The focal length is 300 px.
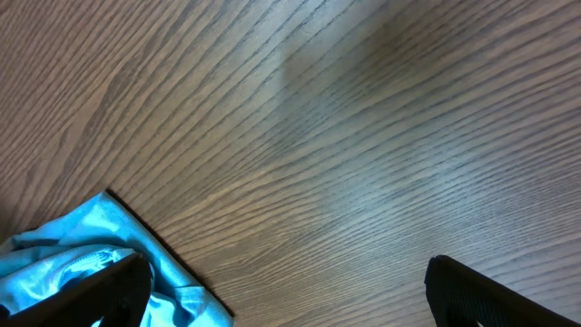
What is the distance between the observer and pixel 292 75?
0.643 ft

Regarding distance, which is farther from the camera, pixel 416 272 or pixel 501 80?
pixel 416 272

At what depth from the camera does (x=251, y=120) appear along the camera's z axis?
0.217 metres

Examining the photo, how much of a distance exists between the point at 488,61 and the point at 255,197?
18.7 cm

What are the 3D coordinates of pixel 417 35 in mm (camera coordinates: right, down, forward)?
(76, -74, 171)

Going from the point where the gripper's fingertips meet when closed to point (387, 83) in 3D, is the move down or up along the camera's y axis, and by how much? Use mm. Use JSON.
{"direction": "up", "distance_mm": 85}

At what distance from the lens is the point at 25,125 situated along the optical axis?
0.264 meters

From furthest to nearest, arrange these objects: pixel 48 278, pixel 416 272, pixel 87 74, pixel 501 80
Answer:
1. pixel 48 278
2. pixel 416 272
3. pixel 87 74
4. pixel 501 80

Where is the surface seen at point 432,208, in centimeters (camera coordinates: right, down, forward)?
(10.9, 3.5, 22.2)

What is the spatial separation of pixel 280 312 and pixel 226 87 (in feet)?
0.799

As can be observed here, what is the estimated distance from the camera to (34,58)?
0.751 ft

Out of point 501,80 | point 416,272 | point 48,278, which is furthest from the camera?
point 48,278

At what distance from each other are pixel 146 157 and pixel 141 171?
0.017 metres

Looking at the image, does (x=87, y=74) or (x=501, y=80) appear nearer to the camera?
(x=501, y=80)

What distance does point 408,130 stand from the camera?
0.648 feet

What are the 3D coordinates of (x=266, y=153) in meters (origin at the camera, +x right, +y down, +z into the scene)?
(-0.016, -0.007, 0.228)

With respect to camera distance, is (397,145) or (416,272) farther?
(416,272)

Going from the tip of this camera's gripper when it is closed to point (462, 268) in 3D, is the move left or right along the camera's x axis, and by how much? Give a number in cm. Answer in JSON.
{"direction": "right", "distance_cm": 4.8}

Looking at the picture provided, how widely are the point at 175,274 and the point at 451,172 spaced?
271 mm

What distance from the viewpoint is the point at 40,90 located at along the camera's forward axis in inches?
9.54

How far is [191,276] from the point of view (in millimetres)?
312

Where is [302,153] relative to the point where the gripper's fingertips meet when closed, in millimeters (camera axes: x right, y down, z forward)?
(11, -41, 127)

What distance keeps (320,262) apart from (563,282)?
0.623 feet

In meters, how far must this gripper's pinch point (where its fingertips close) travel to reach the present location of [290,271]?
0.202

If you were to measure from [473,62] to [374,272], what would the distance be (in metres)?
0.186

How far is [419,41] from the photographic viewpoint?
0.563ft

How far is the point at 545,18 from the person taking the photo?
6.11 inches
